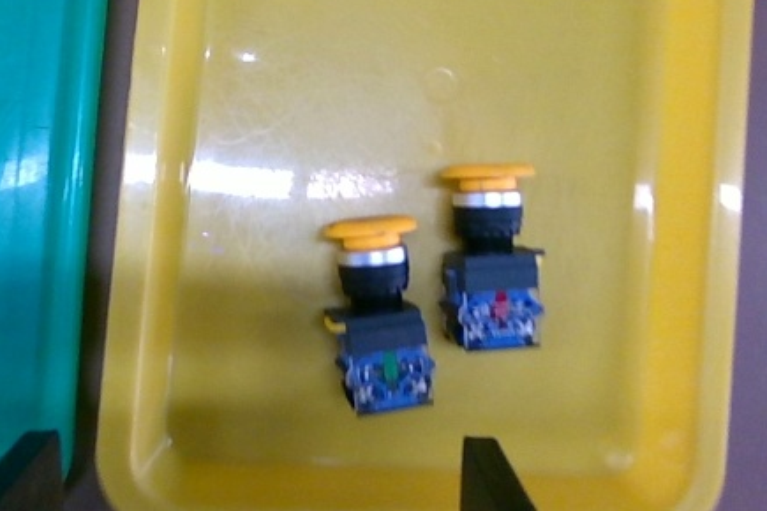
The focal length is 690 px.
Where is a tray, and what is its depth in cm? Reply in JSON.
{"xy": [450, 9], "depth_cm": 31.1}
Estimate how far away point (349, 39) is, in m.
0.305
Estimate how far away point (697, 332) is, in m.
0.300
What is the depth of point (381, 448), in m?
0.302
